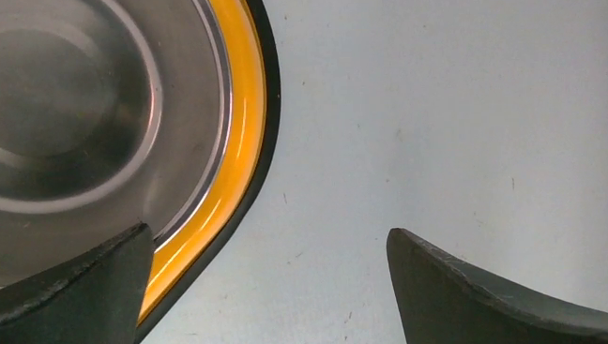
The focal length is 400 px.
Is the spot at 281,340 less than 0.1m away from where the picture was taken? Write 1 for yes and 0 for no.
0
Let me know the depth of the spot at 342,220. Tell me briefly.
The estimated depth of the spot at 342,220 from the camera is 0.244m.
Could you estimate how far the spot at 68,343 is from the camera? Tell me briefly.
In camera coordinates, the spot at 68,343 has a depth of 0.083m.
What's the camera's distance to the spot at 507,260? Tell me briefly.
The camera is separated from the spot at 507,260 by 0.321m.
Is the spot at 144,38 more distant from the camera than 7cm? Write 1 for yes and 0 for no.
1
